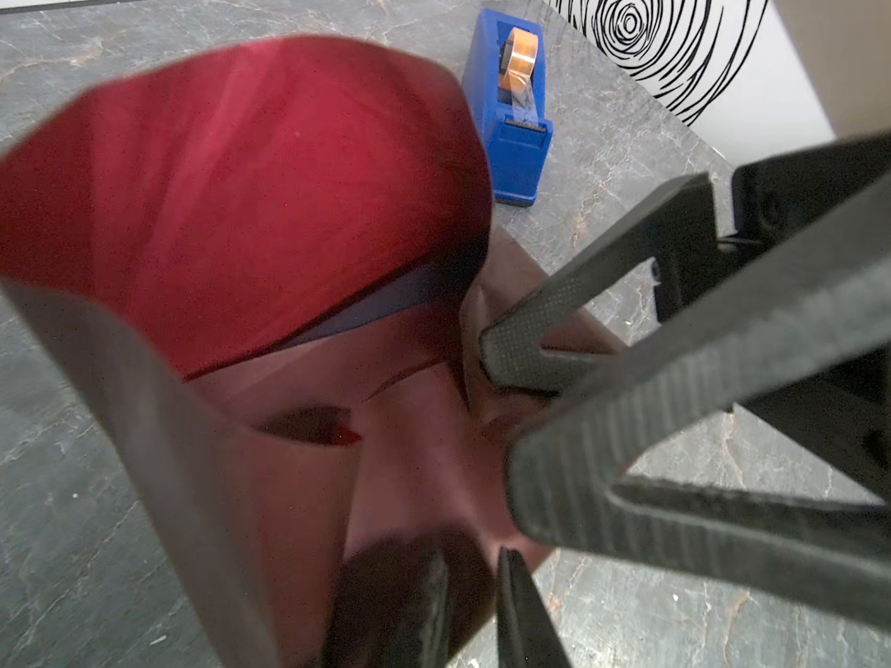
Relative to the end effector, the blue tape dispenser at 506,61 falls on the right.
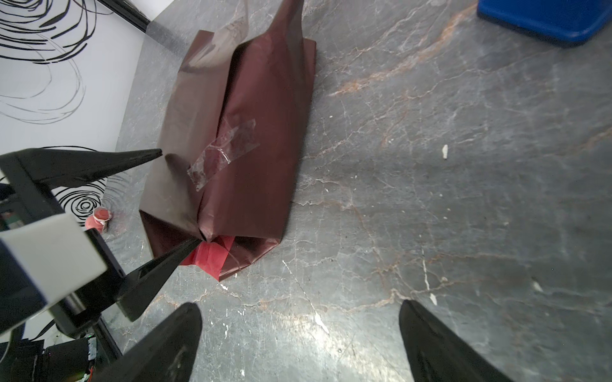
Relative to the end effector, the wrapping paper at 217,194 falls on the left.
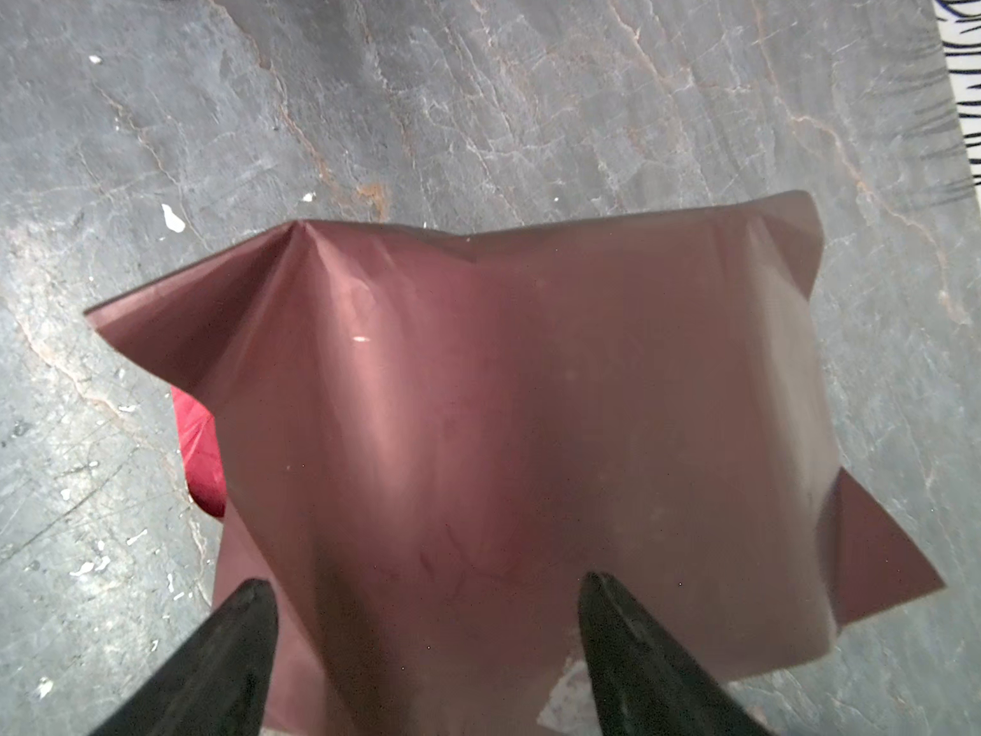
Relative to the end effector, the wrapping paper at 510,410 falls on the right.
